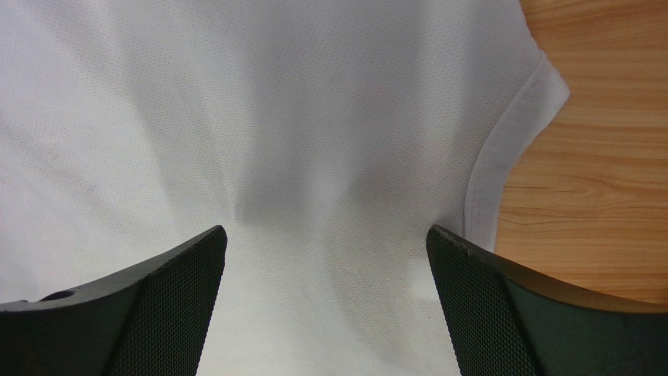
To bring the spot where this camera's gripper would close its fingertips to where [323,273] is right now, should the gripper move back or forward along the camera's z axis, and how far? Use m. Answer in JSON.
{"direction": "forward", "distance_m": 0.024}

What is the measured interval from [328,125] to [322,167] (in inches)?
0.74

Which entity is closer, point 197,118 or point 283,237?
point 197,118

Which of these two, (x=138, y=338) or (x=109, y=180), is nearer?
(x=138, y=338)

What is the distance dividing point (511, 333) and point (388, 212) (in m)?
0.077

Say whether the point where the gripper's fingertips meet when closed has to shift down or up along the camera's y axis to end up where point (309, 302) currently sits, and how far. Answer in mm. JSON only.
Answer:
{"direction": "down", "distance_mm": 46}

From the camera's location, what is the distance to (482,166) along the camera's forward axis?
13.5 cm

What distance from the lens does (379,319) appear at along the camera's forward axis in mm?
182

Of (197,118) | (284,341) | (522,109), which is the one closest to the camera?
(522,109)

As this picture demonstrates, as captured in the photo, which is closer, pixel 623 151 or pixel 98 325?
pixel 98 325

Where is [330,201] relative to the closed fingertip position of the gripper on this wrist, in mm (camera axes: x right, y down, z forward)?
(1, -10, 3)

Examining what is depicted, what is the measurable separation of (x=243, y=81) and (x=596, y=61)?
0.411 ft

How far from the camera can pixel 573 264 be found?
14.9 cm

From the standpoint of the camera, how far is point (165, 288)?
0.305 ft

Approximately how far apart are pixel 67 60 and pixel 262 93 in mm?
84

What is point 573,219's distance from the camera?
13.9 centimetres

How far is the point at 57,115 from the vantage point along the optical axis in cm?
15.2

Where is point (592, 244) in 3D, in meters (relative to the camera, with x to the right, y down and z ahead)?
(0.113, 0.025, 0.143)

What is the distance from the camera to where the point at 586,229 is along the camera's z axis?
0.462 ft

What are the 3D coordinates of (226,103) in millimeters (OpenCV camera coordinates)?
(-42, -34, 137)

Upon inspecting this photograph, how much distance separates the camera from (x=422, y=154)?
136 millimetres

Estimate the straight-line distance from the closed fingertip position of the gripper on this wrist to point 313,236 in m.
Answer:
0.017

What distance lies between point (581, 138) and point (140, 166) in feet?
0.613

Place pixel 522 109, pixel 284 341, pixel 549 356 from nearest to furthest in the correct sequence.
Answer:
pixel 549 356, pixel 522 109, pixel 284 341

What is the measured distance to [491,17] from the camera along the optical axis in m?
0.110

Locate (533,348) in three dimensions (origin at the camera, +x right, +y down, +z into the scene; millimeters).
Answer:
(44, 35, 71)

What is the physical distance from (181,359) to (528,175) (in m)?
0.141
